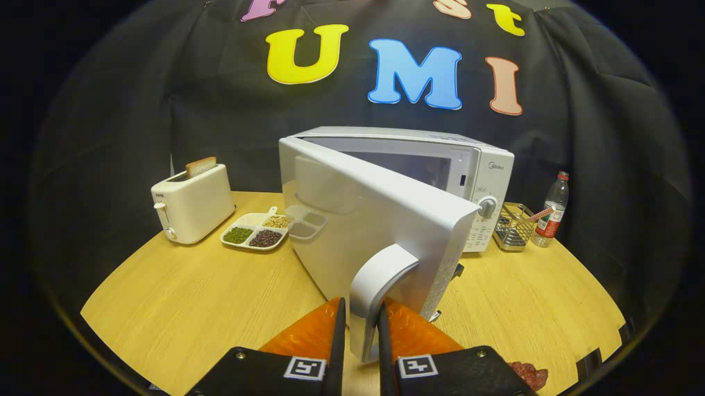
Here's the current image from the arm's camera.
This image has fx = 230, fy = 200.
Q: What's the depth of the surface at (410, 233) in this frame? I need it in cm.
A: Approximately 12.3 cm.
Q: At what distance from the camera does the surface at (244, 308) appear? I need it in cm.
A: Approximately 27.7 cm.
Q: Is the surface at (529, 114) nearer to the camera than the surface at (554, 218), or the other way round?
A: The surface at (554, 218).
